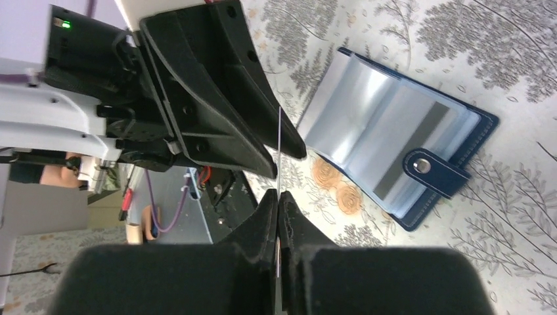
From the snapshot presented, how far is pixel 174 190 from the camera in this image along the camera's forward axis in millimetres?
603

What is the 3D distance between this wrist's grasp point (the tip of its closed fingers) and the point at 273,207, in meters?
0.036

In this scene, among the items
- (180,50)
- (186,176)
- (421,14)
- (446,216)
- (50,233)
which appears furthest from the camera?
(50,233)

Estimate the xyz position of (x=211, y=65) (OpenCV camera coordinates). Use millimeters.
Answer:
(-50, -68, 204)

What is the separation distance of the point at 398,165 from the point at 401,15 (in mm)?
137

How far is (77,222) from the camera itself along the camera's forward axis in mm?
2133

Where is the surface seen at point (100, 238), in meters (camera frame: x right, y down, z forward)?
(-1.368, 0.588, 2.126)

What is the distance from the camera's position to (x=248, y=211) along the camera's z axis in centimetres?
39.1

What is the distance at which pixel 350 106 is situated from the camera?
27.5 cm

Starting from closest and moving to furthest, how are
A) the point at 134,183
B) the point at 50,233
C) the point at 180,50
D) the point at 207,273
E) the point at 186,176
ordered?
the point at 207,273, the point at 180,50, the point at 186,176, the point at 134,183, the point at 50,233

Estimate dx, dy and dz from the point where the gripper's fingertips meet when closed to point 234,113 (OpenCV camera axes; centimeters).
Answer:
(-2.8, -4.8, 2.7)

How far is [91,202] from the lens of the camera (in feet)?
7.584

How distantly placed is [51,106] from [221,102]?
204mm

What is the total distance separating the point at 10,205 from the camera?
1960mm

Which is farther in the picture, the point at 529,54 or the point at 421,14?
the point at 421,14

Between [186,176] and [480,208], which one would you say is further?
[186,176]

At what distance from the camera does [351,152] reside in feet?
0.889

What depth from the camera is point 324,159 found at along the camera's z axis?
0.973 feet

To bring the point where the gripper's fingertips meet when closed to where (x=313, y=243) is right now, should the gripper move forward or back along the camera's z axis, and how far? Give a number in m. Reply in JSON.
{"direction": "back", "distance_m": 0.070}

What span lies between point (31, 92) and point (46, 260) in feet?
7.134

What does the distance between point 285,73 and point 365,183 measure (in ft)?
0.623

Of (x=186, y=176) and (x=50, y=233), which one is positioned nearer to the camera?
(x=186, y=176)

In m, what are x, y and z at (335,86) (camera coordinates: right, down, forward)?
(0.057, -0.077, 0.294)

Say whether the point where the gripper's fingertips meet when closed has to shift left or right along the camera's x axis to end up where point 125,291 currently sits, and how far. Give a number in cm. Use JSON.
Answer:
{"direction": "left", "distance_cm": 1.6}

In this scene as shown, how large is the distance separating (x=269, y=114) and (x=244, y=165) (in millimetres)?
38

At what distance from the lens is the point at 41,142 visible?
0.335 m

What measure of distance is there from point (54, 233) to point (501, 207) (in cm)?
255.3
